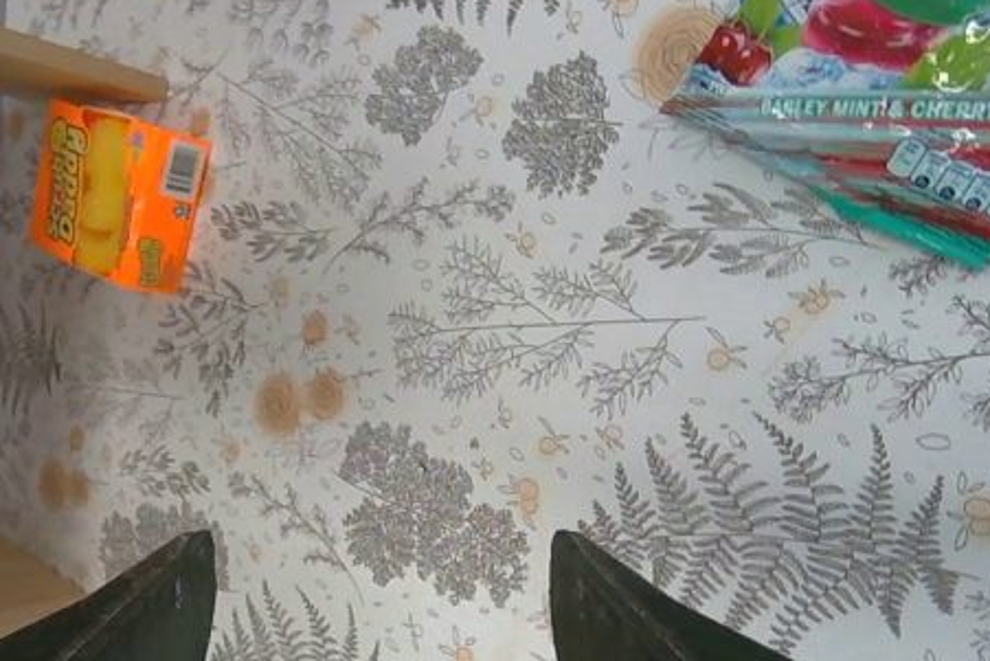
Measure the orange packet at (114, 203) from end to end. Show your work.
Real size ≈ 10.1 cm
Endpoints: (99, 272), (133, 118)
Size in the image = √((133 - 99)² + (272 - 118)²) = 158 px
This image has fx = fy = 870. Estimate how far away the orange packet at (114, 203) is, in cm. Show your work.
Depth = focal length × real size / size in the image = 870 × 10.1 / 158 = 55.6 cm
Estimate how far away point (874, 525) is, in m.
0.320
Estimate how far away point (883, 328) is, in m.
0.315
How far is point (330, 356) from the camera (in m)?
0.496
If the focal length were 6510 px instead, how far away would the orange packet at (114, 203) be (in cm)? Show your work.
Depth = focal length × real size / size in the image = 6510 × 10.1 / 158 = 416.1 cm
